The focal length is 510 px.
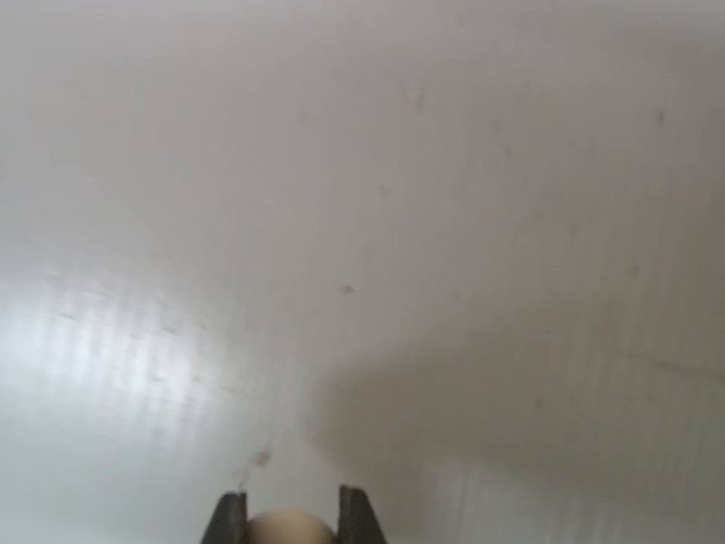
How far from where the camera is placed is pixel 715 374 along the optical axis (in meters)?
0.134

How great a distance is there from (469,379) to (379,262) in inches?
1.34

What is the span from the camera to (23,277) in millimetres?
117

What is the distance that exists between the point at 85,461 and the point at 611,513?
0.425ft

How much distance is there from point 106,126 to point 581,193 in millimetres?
114

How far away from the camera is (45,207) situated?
11.5cm

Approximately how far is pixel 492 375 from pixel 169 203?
87 millimetres

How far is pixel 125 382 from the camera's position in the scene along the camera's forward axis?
12.3cm

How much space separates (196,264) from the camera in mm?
121

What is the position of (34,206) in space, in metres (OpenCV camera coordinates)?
(-0.081, -0.015, 0.115)

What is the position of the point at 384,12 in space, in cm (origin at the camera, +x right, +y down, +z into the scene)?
(0.5, -5.7, 11.7)

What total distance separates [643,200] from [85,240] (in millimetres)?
133

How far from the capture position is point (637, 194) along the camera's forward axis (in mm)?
127

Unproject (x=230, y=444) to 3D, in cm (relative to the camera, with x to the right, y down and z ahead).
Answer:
(-3.4, 4.0, 12.7)

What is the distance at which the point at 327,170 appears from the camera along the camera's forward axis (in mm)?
121

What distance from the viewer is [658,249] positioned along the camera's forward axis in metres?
0.129

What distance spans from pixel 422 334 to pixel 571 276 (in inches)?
1.45

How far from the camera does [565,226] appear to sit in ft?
0.416
